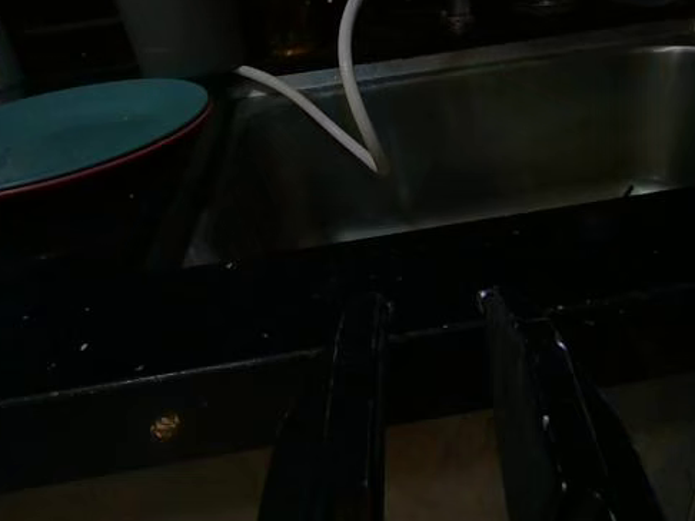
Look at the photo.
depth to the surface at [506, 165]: 668 mm
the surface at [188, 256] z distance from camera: 350 mm
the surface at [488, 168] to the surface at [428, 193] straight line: 77 mm
